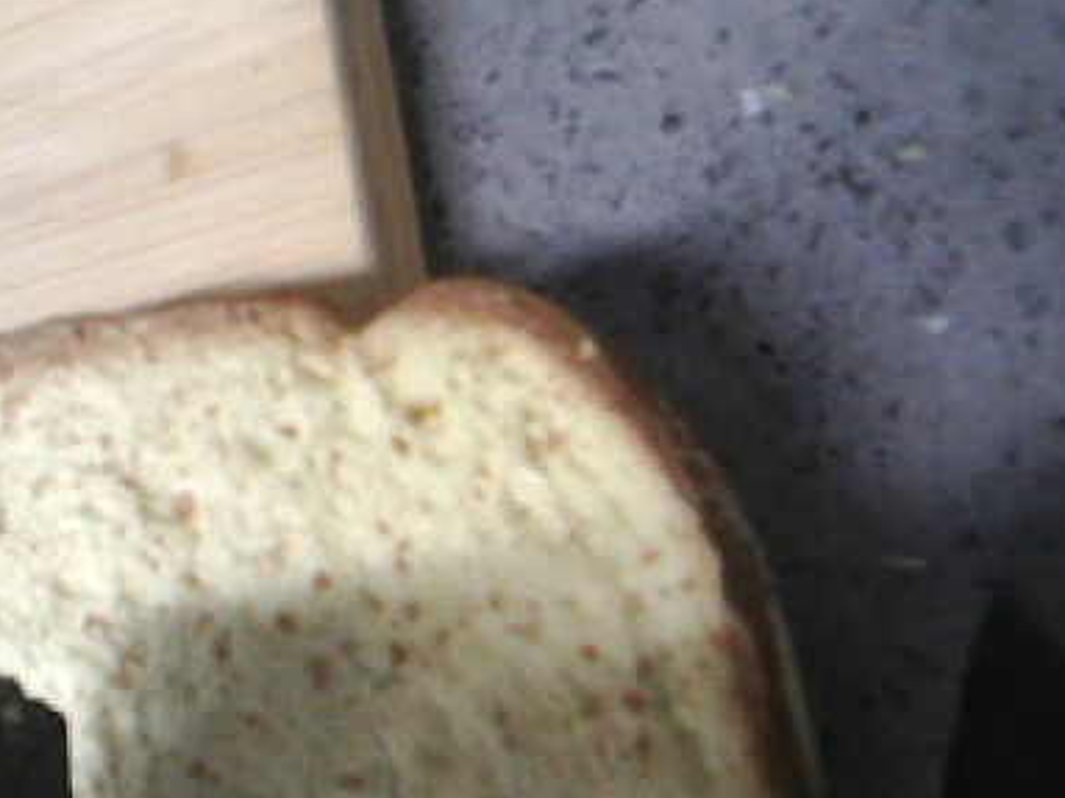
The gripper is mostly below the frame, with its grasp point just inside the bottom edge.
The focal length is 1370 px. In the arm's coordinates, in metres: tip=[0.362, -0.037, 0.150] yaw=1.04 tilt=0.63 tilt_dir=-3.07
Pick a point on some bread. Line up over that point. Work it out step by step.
Bread: pixel (390, 610)
Spot straight below the gripper: (525, 760)
Offset right in the picture ≈ -0.013 m
Offset up in the picture ≈ 0.013 m
Picture right, in the arm's axes = (cos(yaw), sin(yaw)) = (cos(1.04), sin(1.04)) = (0.506, 0.862)
Picture up, in the arm's axes = (-sin(yaw), cos(yaw)) = (-0.862, 0.506)
Move = offset right * picture right + offset up * picture up = -0.013 * (0.506, 0.862) + 0.013 * (-0.862, 0.506) = (-0.018, -0.005) m
New position = tip + move = (0.362, -0.037) + (-0.018, -0.005) = (0.344, -0.042) m
Distance to move = sqrt((-0.018)^2 + (-0.005)^2) = 0.019 m
Already lined up (within 0.02 m)? 0.019 < 0.02, so yes
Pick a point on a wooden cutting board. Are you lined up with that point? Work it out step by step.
Wooden cutting board: pixel (107, 90)
Spot straight below the gripper: (525, 760)
Offset right in the picture ≈ -0.058 m
Offset up in the picture ≈ 0.076 m
Picture right, in the arm's axes = (cos(yaw), sin(yaw)) = (cos(1.04), sin(1.04)) = (0.506, 0.862)
Picture up, in the arm's axes = (-sin(yaw), cos(yaw)) = (-0.862, 0.506)
Move = offset right * picture right + offset up * picture up = -0.058 * (0.506, 0.862) + 0.076 * (-0.862, 0.506) = (-0.095, -0.012) m
New position = tip + move = (0.362, -0.037) + (-0.095, -0.012) = (0.267, -0.049) m
Distance to move = sqrt((-0.095)^2 + (-0.012)^2) = 0.096 m
Lined up (within 0.02 m)? 0.096 >= 0.02, so no
